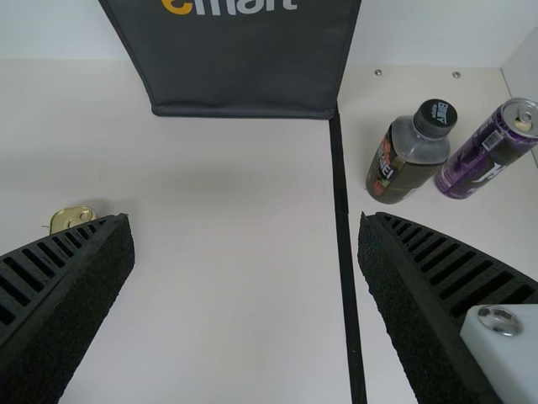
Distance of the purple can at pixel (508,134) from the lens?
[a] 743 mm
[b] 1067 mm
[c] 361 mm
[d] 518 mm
[c]
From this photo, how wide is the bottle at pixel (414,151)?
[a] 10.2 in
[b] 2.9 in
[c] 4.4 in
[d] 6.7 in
[b]
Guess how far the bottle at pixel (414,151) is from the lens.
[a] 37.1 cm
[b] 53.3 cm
[a]
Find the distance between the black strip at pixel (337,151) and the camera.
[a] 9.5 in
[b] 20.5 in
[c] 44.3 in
[b]
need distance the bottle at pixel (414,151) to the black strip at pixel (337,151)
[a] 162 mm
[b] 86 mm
[a]
